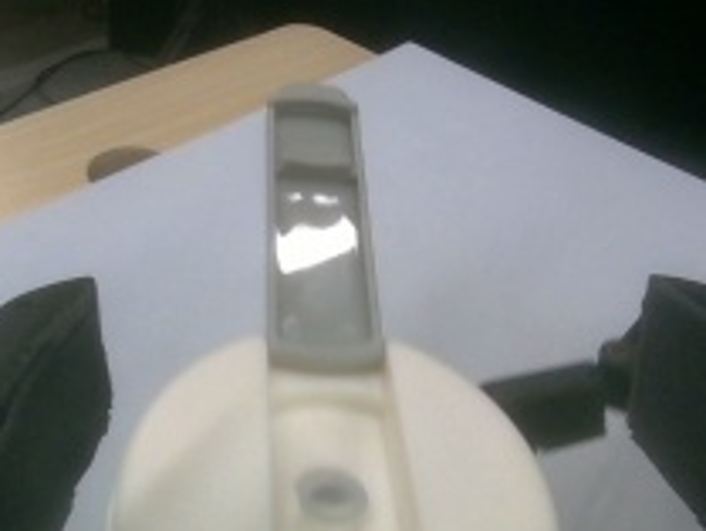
Q: Work out whether the white lid located at [336, 519] or point [160, 140] is the more distant one.
A: point [160, 140]
Q: Okay, how far behind point [126, 309] does point [700, 255] sit? Answer in cm.
A: 10.8 cm
Q: depth of point [538, 295]
Answer in cm.
A: 36.2 cm
Q: Tell me how far it is between the white lid located at [336, 519] and point [646, 191]. Answer in cm.
A: 38.3 cm
